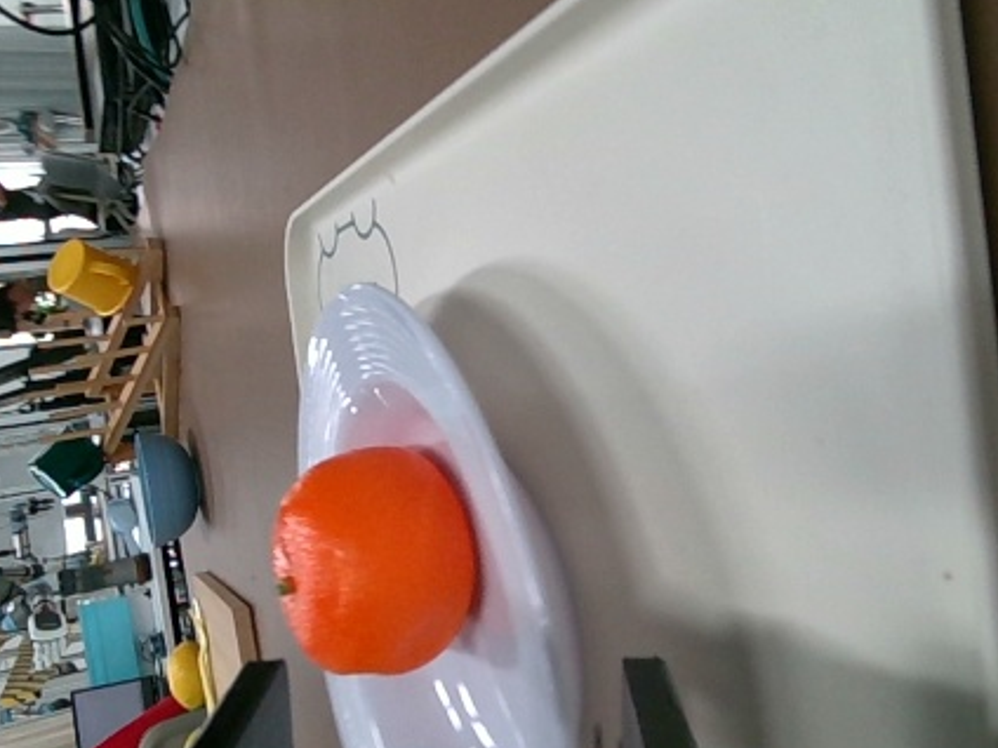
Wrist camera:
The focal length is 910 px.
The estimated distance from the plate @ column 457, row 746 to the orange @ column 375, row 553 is 3.8 in.
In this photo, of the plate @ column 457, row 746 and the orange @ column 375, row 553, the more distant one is the plate.
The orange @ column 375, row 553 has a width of 2.6 in.
